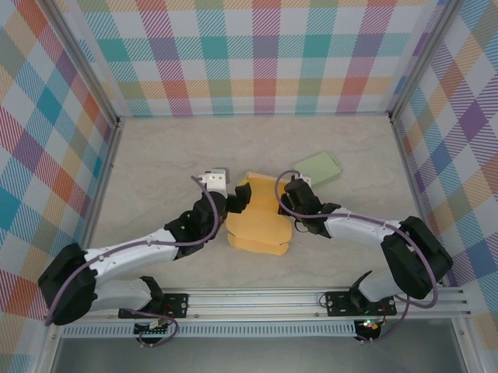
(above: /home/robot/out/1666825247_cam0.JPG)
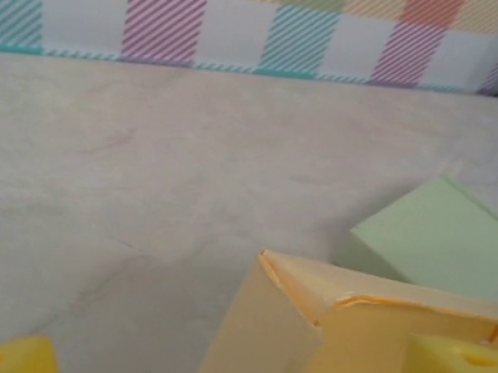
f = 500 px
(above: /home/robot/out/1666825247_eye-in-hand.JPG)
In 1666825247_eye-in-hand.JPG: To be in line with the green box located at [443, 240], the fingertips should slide 18 cm right.
